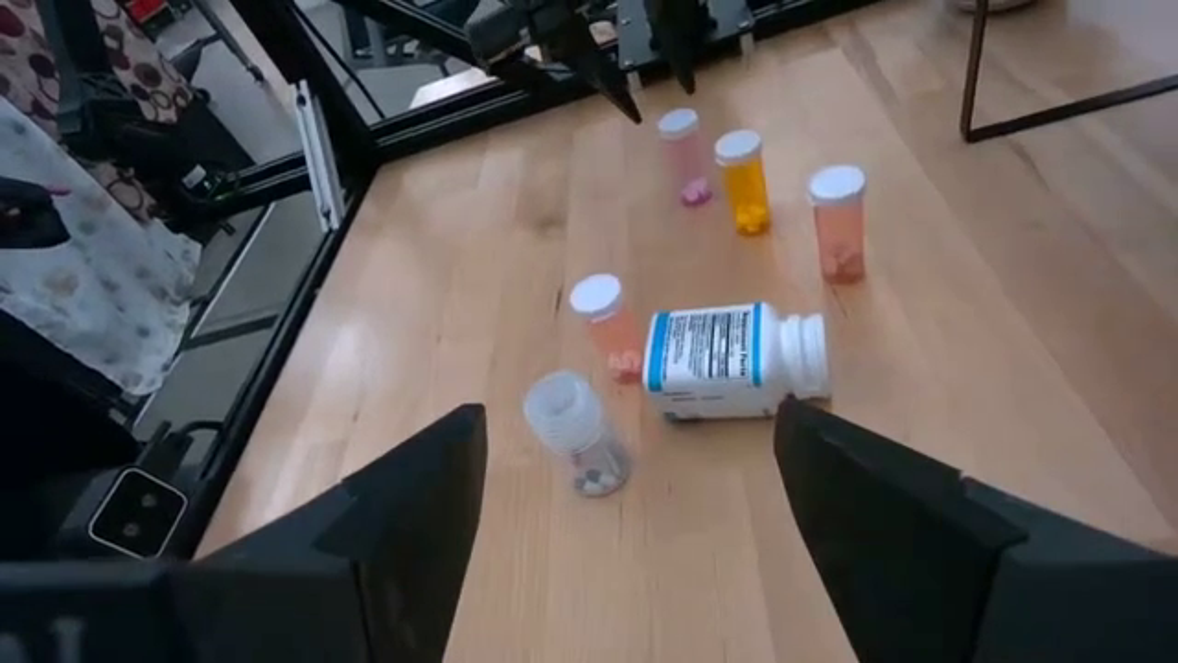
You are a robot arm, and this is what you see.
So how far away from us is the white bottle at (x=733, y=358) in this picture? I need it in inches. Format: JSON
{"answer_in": 10.7}
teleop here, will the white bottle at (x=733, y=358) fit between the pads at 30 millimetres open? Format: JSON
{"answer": false}
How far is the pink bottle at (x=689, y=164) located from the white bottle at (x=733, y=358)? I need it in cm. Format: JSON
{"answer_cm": 18.1}
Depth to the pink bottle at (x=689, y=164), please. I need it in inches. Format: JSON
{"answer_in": 15.8}
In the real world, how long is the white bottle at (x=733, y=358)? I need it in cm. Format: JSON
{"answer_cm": 8.1}
